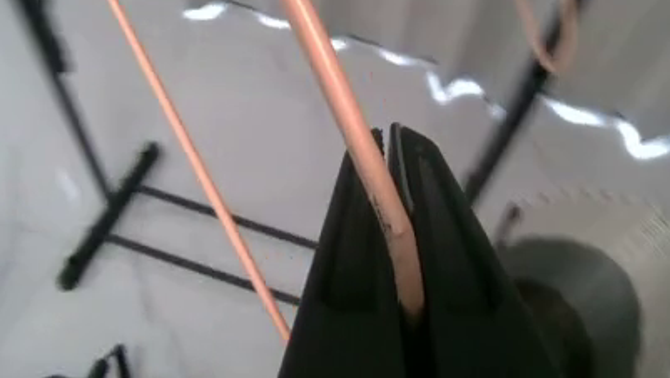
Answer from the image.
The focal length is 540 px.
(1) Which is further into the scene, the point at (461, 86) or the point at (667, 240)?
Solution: The point at (461, 86).
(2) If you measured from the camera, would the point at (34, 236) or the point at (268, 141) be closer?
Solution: The point at (34, 236).
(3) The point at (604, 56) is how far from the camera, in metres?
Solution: 1.41 m.
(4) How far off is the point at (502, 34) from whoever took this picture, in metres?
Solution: 1.43 m.
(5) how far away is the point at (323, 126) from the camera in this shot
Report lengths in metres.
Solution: 1.49 m.
